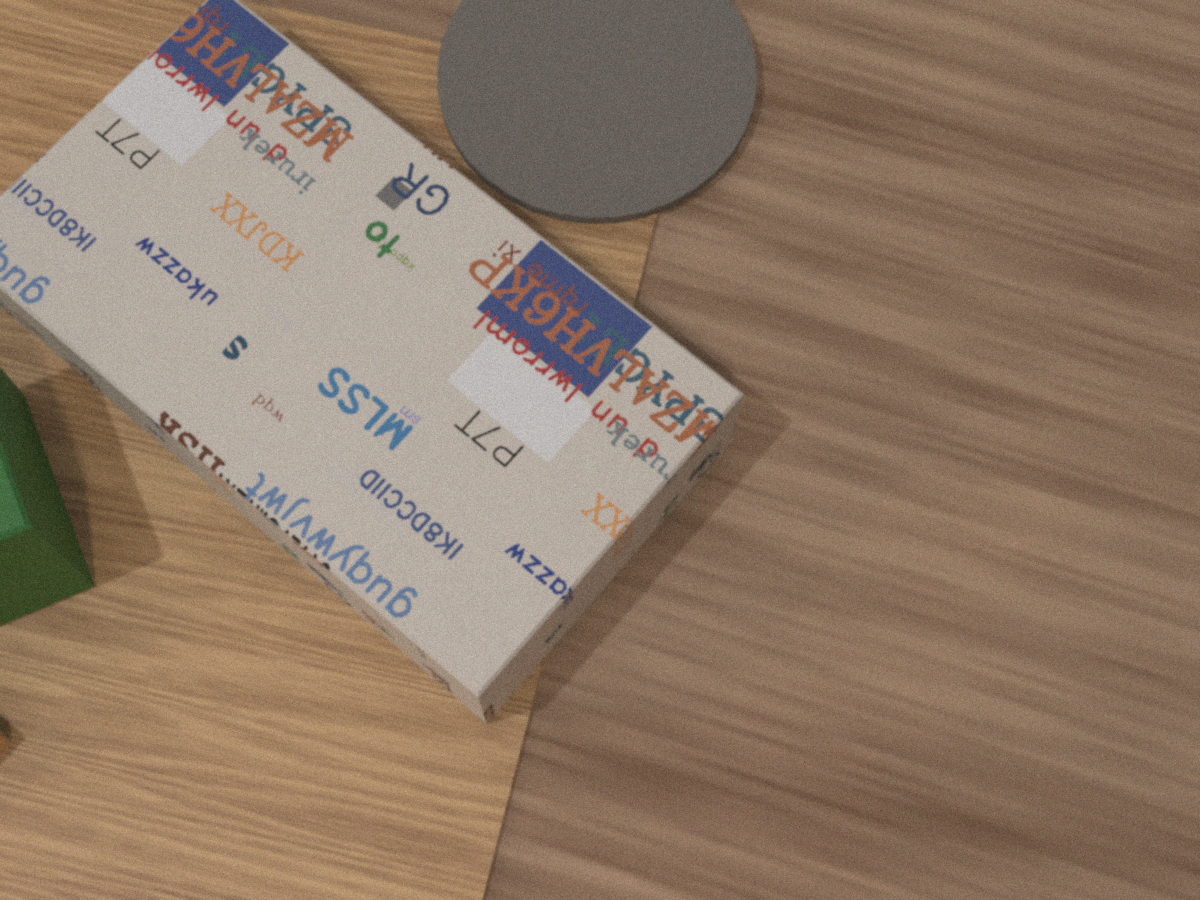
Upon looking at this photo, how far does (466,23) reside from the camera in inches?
20.07

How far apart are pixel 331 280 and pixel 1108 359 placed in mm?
209

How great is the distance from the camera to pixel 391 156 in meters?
0.459

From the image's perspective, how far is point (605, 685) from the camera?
0.456m

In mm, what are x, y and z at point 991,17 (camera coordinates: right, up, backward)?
(113, 125, -519)

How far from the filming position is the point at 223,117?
0.463 meters

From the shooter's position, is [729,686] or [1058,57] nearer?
[729,686]

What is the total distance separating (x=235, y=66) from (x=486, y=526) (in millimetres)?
142

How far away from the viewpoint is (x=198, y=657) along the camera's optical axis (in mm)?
455

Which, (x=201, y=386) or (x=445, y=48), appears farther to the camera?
(x=445, y=48)

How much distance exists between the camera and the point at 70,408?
477 millimetres

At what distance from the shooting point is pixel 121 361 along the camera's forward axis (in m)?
0.441

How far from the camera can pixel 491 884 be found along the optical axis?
17.34 inches

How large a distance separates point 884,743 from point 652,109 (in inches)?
7.31

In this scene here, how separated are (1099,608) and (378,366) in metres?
0.195

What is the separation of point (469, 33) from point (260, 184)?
0.088 metres

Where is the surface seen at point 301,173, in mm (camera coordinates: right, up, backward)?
(-76, 71, -458)

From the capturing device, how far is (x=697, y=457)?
0.446 metres

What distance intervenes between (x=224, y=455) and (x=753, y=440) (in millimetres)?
139

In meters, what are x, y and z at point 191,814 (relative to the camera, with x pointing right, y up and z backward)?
(-0.101, -0.090, -0.443)
